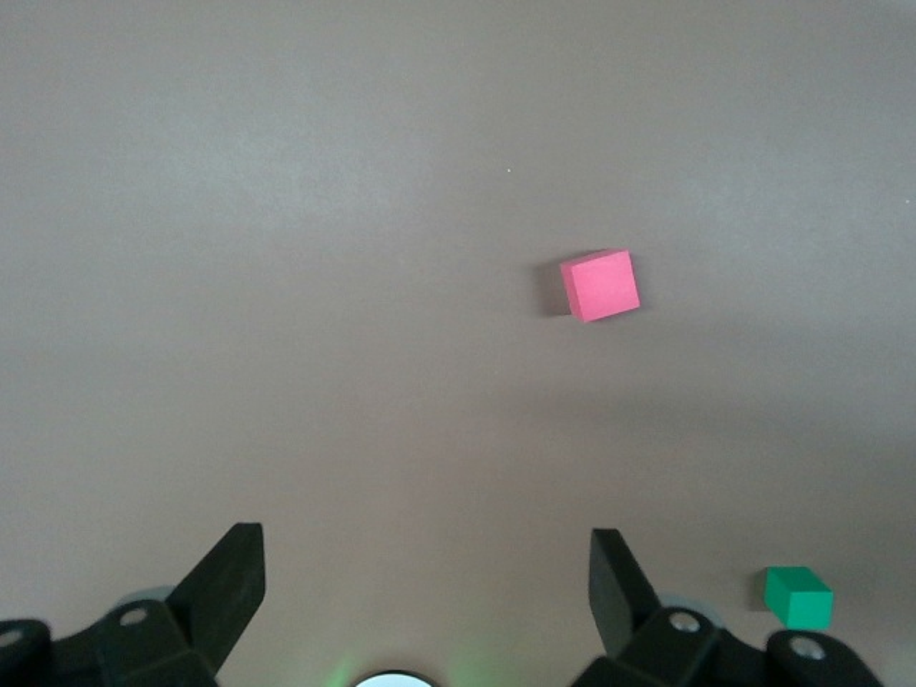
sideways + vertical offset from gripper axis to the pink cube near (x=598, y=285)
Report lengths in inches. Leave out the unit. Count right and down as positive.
(5.8, -3.6)

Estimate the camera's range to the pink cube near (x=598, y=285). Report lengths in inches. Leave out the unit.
21.9

